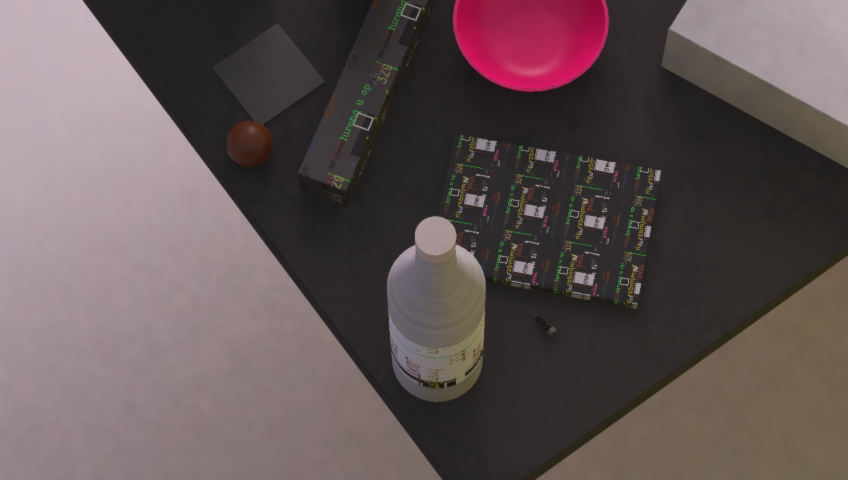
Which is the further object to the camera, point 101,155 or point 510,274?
point 101,155

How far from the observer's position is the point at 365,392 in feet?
8.906

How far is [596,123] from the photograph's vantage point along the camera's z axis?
216.3 cm

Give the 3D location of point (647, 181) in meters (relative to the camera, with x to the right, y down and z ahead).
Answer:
(0.191, -0.050, 2.132)

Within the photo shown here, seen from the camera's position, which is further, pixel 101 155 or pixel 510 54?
pixel 101 155

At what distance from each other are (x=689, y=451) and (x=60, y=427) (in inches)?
26.75

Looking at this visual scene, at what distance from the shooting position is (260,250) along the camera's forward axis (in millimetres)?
2771

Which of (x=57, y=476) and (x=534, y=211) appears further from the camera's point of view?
(x=57, y=476)

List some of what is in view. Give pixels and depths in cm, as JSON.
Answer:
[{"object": "tile", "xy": [268, 75], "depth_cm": 217.9}, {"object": "ball", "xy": [249, 143], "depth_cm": 211.8}]

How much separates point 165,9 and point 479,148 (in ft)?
1.012

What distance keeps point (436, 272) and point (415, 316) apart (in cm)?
6.7

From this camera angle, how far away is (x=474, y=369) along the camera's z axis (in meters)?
2.045

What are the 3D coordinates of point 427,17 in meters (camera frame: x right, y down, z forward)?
(0.003, -0.195, 2.189)

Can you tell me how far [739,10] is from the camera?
2112 millimetres

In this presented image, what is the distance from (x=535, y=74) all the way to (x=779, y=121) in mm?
214

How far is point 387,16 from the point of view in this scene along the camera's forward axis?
2155 millimetres

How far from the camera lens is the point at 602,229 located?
6.947 ft

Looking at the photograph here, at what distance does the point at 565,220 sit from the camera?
2.121 metres
